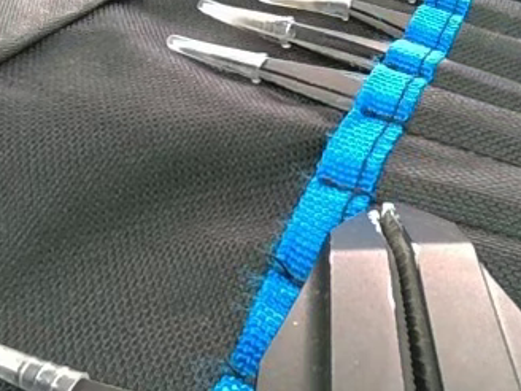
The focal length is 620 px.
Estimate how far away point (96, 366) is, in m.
0.099
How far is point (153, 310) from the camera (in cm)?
10.6
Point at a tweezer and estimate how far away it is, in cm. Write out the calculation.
Position in the image: (334, 88)
Endpoints: (186, 56), (357, 93)
Size in pixels = √((357 − 186)² + (93 − 56)²) = 175 px
Physical size ≈ 4.2 cm
Depth = focal length × physical size / size in pixels = 620 × 4.2 / 175 = 14.9 cm
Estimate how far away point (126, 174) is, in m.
0.124
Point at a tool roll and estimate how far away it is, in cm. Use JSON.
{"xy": [48, 186], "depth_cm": 11.9}
